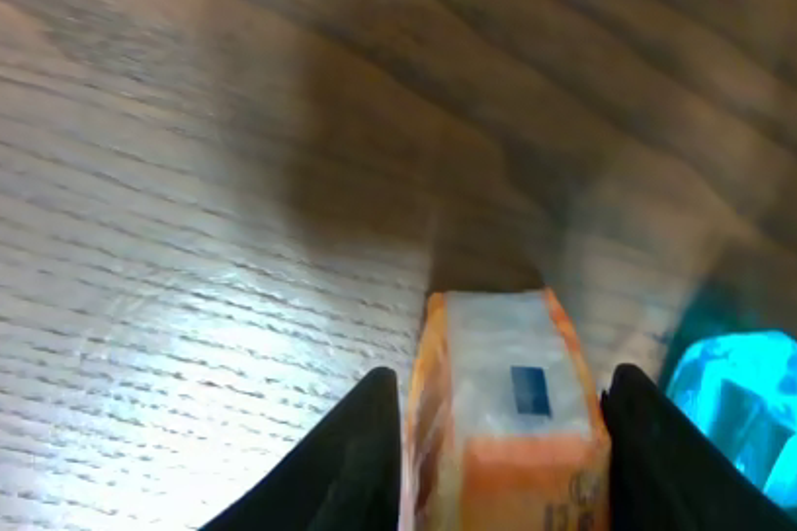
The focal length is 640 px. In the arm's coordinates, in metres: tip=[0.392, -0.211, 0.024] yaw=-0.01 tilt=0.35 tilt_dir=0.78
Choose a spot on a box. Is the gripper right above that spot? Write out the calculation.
Box: at (516, 412)
Where the gripper would land: (485, 405)
Offset right in the image ≈ -0.001 m
Offset up in the image ≈ 0.009 m
Image right, in the arm's axes = (cos(yaw), sin(yaw)) = (cos(-0.01), sin(-0.01)) = (1.000, -0.010)
Image up, in the arm's axes = (-sin(yaw), cos(yaw)) = (0.010, 1.000)
Move = offset right × image right + offset up × image up = -0.001 × (1.000, -0.010) + 0.009 × (0.010, 1.000) = (-0.001, 0.009) m
Target = tip + move = (0.392, -0.211) + (-0.001, 0.009) = (0.391, -0.202) m
Length of the move = √((-0.001)² + 0.009²) = 0.009 m
Lined up (within 0.02 m)? 0.009 < 0.02, so yes
